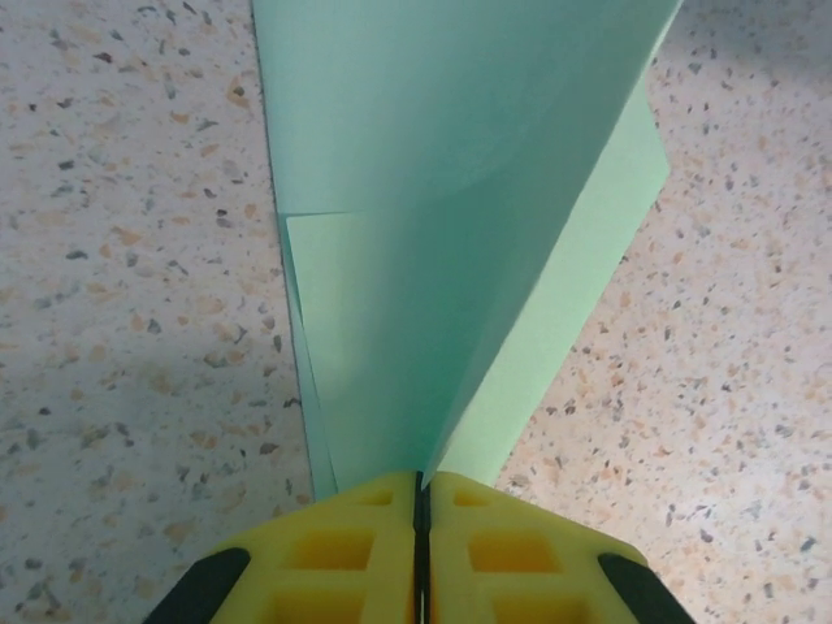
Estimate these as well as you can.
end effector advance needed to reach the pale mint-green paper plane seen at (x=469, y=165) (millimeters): 50
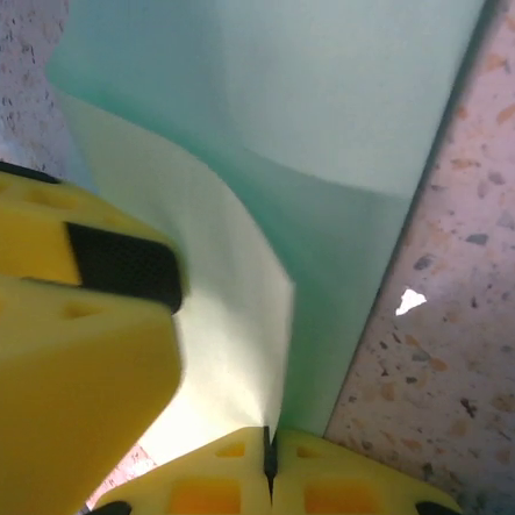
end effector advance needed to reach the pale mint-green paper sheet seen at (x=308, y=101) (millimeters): 9
